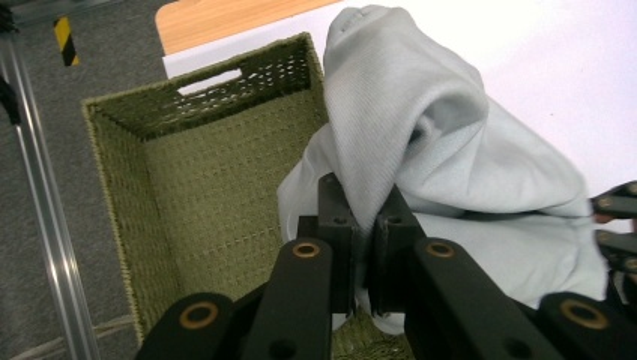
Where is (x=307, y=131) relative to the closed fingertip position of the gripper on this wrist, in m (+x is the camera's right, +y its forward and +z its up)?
(-0.024, 0.338, 0.073)

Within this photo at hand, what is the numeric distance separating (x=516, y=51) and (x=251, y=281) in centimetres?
50.5

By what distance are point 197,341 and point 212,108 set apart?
1.355ft

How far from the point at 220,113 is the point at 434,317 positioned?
43.2cm

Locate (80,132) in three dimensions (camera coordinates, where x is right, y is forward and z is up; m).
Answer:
(-0.829, 1.130, 0.164)

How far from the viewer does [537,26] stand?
48.9 cm

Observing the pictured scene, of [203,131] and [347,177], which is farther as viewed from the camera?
[203,131]

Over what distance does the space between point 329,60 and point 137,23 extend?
1339 mm

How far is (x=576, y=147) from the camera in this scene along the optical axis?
0.463 m

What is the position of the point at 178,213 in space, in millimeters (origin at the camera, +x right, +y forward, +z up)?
(-186, 434, -46)

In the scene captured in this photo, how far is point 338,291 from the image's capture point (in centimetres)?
8.3

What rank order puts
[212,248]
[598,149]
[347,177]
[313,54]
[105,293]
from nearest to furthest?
[347,177] < [313,54] < [212,248] < [598,149] < [105,293]

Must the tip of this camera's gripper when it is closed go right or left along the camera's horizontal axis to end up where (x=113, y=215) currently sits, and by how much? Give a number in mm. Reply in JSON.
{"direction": "left", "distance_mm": 215}

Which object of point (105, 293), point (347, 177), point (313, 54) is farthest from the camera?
point (105, 293)

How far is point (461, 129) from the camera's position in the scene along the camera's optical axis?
0.334ft

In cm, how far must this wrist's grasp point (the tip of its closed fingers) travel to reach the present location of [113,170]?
33.4

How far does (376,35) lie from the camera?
117 millimetres

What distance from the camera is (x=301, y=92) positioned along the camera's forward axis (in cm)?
46.1

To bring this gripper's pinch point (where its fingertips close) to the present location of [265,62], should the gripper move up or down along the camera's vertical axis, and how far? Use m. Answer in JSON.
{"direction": "up", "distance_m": 0.144}

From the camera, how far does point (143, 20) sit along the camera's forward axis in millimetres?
1174

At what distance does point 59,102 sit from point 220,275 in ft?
3.717

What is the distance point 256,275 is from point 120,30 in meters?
1.181

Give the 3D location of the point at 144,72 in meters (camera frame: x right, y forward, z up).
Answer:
(-0.610, 1.147, 0.379)

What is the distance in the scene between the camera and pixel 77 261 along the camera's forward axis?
1.100 m

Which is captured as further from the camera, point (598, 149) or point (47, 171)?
point (47, 171)

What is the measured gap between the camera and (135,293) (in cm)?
32.0

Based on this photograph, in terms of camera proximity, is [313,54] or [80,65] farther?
[80,65]
